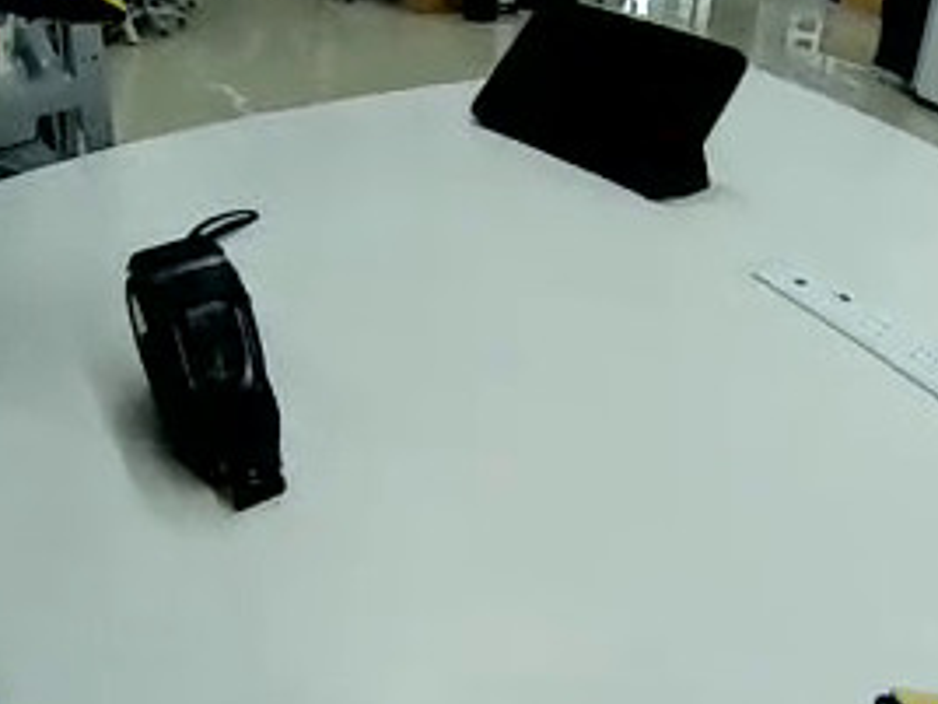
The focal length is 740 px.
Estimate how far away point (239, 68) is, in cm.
332.1
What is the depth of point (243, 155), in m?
0.599
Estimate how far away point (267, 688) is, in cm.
23.1
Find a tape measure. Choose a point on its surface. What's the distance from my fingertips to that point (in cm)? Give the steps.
Where the fingertips would meet: pixel (429, 697), depth ≈ 12.5 cm
Tape measure: pixel (208, 369), depth ≈ 28.3 cm
Forward = object depth - fingertip depth = 28.3 - 12.5 = 15.8 cm
Right of the fingertips ≈ -8.2 cm
Down from the fingertips ≈ -5.7 cm
Total distance = √(forward² + right² + down²) = √(15.8² + (-8.2)² + (-5.7)²) = 18.7 cm
